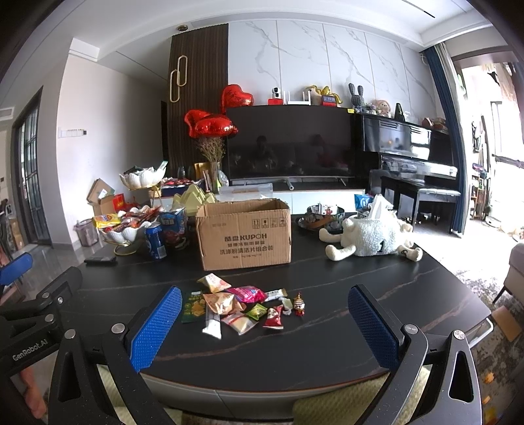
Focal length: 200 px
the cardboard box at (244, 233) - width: 22.8 cm
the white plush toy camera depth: 51.7 cm
